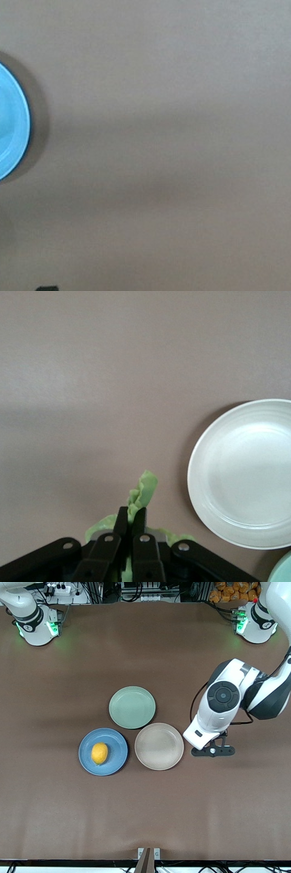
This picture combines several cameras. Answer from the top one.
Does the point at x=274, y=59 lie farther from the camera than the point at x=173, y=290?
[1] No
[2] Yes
[1]
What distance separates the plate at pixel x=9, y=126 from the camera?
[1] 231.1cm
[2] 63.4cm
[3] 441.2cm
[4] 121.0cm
[2]
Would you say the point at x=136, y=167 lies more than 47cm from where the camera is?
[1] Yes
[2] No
[1]
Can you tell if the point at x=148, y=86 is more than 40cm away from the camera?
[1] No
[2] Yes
[2]
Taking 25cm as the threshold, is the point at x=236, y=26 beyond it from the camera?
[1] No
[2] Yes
[2]
